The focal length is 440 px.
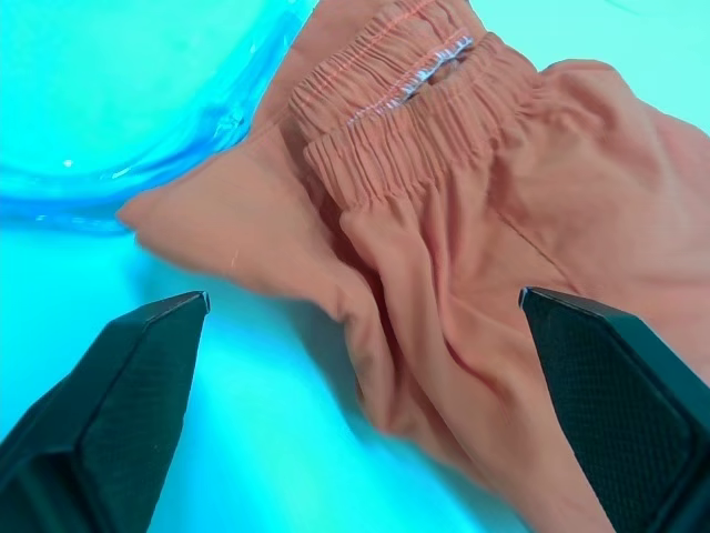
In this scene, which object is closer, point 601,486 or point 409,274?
point 601,486

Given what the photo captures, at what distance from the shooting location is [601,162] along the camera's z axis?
0.494ft

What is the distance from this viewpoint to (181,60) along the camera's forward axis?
0.608ft

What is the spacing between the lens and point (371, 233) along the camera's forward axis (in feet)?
0.427

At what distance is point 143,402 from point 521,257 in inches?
4.85

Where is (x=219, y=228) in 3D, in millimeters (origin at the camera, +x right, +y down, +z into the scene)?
(-35, -10, 118)

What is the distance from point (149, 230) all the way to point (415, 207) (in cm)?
7.9

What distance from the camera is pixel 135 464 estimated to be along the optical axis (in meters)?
0.068

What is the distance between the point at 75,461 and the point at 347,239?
0.327ft

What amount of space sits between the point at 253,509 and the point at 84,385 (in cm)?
8.5

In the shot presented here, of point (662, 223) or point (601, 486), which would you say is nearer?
point (601, 486)

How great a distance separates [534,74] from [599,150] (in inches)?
1.42

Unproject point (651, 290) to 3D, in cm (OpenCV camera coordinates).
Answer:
(10.8, 0.9, 15.4)

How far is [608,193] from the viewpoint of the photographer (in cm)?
14.9

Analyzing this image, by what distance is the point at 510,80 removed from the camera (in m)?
0.153

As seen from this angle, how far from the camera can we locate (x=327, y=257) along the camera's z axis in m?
0.131

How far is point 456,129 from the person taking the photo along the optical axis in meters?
0.145

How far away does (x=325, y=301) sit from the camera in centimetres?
12.1

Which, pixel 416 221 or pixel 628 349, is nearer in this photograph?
pixel 628 349

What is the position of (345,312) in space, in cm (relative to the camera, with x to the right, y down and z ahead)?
(-0.1, 1.3, 12.1)

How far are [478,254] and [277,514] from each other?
10.2cm
